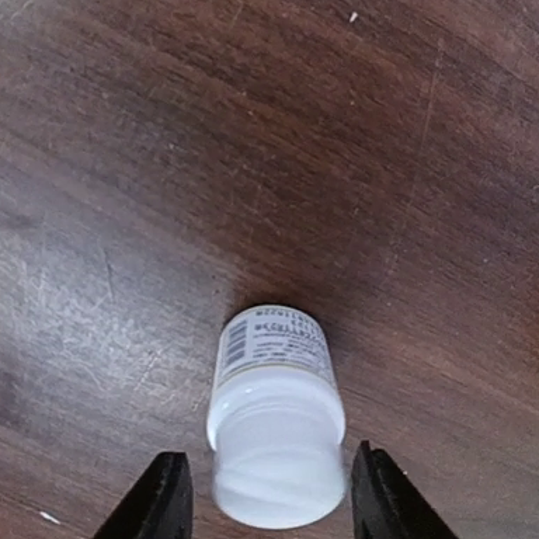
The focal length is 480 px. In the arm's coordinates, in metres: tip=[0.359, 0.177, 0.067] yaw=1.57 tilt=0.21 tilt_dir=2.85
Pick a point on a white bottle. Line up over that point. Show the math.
White bottle: pixel (277, 411)
Where the gripper would land: (271, 473)
Error right in the image ≈ 0.001 m
Error up in the image ≈ 0.014 m
Image right, in the arm's axes = (cos(yaw), sin(yaw)) = (cos(1.57), sin(1.57)) = (0.001, 1.000)
Image up, in the arm's axes = (-sin(yaw), cos(yaw)) = (-1.000, 0.001)
Move = error right × image right + error up × image up = 0.001 × (0.001, 1.000) + 0.014 × (-1.000, 0.001) = (-0.014, 0.001) m
Goal = tip + move = (0.359, 0.177) + (-0.014, 0.001) = (0.345, 0.178) m
Distance to move = √((-0.014)² + 0.001²) = 0.014 m
Already lined up (within 0.02 m)? 0.014 < 0.02, so yes
